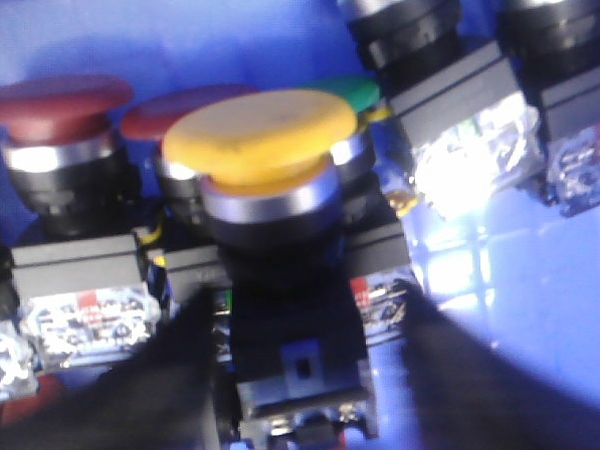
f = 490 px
Query: Judging from the image, how far is the dark-red button near (52, 106) from the yellow button near (258, 137)? Roughly is fine.
Result: Around 56 millimeters.
Query: Is the dark-red button near (52, 106) at less than 50 millimeters from the camera?
Result: No
Query: Tell me the distance between point (148, 449) and point (296, 105). Roughly is fine.
Result: Straight line: 64 millimeters.
Query: Does point (131, 65) lie beyond 300 millimeters of the camera?
Result: No
Query: Straight-line distance, point (540, 14) to point (131, 65)? Roughly is fine.
Result: Around 114 millimeters.
Query: Which has the larger depth value, point (471, 270) or point (296, 105)?
Result: Point (471, 270) is deeper.
Query: From the camera's point of view, which is nearer: point (148, 449) or the yellow button near (258, 137)?
Result: Point (148, 449), by the look of it.
Query: Compute the norm of the vector from point (471, 270) to point (50, 267). Roughly is fine.
Result: Just about 145 millimeters.
